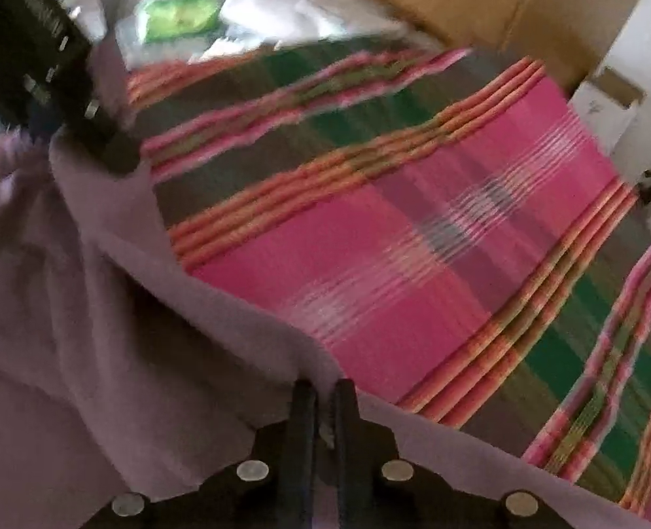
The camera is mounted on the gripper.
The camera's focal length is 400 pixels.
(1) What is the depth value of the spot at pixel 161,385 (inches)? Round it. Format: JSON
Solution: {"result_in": 5}
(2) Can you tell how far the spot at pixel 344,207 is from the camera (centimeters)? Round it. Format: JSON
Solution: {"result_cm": 23}
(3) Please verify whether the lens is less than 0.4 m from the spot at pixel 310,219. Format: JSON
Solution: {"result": true}
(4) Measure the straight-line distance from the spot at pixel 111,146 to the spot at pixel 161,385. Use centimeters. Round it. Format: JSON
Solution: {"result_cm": 11}
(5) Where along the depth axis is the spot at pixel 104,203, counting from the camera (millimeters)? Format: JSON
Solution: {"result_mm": 157}
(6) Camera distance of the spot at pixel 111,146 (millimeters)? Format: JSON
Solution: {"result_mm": 162}
